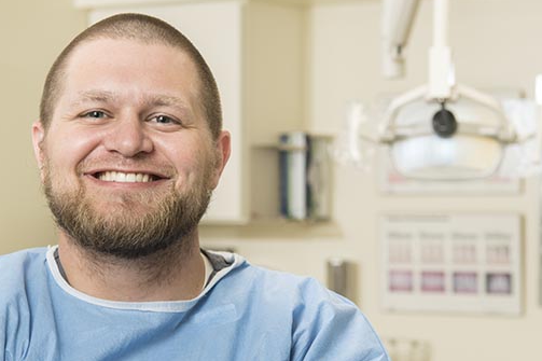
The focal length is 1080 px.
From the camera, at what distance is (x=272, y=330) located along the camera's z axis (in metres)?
1.30

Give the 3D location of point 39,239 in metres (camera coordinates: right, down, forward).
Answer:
(-0.58, 0.15, 2.70)

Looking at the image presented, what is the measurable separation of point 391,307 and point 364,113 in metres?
0.94

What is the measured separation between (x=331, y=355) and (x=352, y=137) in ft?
4.15

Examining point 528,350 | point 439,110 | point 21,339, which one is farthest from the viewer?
point 528,350

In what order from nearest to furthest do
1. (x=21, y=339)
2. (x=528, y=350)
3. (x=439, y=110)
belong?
(x=21, y=339), (x=439, y=110), (x=528, y=350)

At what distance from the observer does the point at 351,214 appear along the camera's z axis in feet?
11.3

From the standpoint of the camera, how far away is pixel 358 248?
3.42 m

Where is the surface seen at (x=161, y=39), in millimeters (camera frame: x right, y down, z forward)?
(-129, -166, 1285)

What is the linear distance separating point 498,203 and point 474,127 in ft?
3.62

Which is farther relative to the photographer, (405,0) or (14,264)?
(405,0)

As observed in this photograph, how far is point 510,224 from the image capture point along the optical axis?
10.6ft

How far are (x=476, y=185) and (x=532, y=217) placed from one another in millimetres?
187

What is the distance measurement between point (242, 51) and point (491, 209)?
88 centimetres

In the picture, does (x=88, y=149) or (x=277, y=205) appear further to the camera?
(x=277, y=205)

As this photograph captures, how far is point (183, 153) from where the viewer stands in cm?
126

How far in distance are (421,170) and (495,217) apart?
42.0 inches

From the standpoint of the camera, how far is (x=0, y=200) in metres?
2.73

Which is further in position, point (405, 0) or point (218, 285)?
point (405, 0)

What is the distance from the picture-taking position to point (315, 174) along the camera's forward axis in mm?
3393

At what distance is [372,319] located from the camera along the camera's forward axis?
339 centimetres

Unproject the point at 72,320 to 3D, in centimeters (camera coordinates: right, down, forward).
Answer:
(-24, 17, 128)

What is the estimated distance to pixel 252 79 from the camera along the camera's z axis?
129 inches
